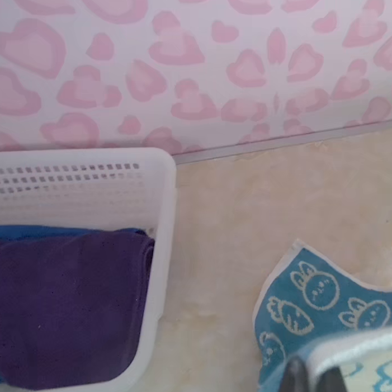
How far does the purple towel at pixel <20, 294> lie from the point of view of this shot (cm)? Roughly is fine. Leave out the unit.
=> 51
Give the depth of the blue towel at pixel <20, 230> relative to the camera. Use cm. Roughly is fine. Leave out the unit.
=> 58
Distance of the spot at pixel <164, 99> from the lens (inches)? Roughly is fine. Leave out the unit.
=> 23
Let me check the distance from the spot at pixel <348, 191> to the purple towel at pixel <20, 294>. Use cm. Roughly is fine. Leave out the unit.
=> 43
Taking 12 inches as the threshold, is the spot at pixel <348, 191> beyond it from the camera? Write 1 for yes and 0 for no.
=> 1
